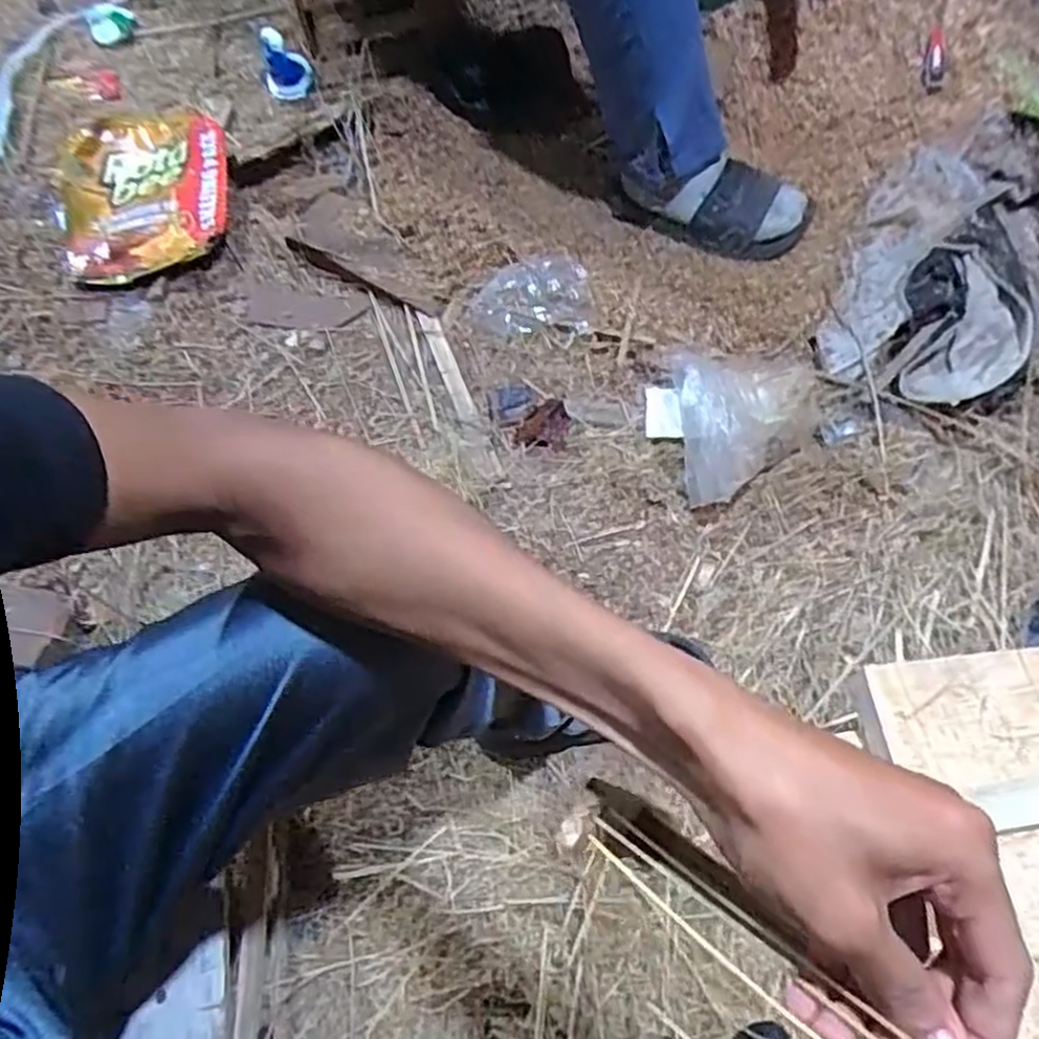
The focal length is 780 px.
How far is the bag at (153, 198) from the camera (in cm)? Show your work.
Endpoints: (129, 115), (129, 284)
Physical size ≈ 23.1 cm
Size in the image = 284 - 115 = 169 px
Depth = focal length * physical size / size in the image = 780 * 23.1 / 169 = 106.6 cm
